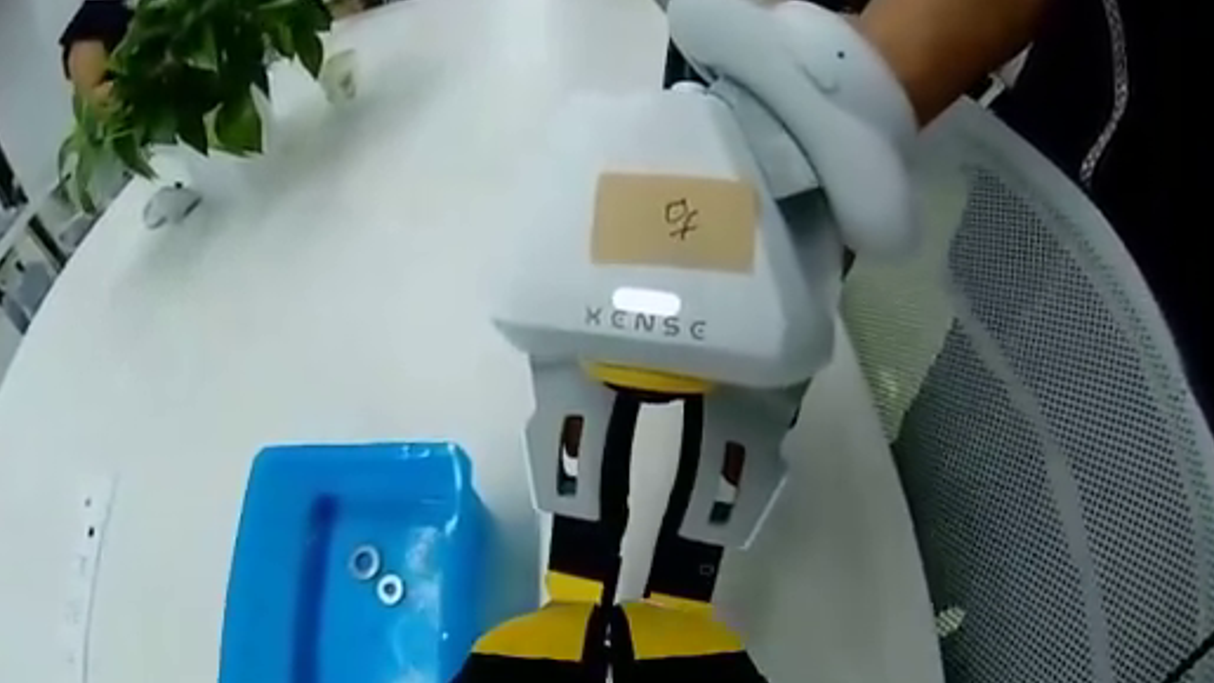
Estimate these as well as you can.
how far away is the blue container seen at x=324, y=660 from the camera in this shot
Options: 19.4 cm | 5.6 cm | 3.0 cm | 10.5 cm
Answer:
19.4 cm
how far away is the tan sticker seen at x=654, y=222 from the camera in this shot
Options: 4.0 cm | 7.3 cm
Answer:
7.3 cm
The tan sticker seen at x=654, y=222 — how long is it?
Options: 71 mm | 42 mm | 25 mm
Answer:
25 mm
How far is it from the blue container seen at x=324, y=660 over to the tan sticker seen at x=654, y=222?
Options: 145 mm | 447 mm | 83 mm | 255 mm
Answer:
255 mm
